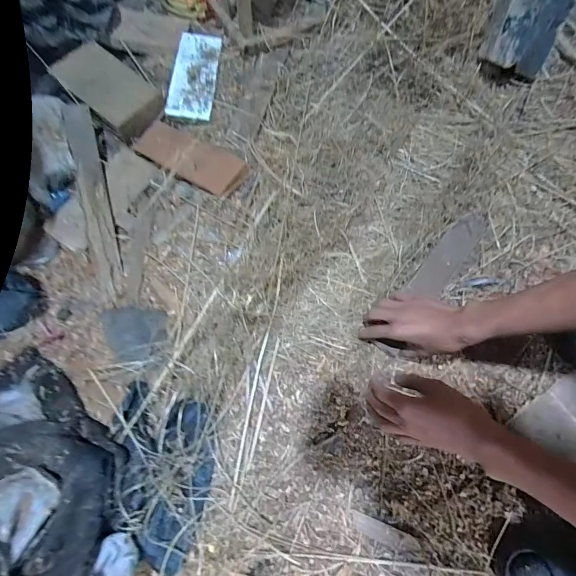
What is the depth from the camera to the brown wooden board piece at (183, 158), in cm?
69.0
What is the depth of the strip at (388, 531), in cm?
47.3
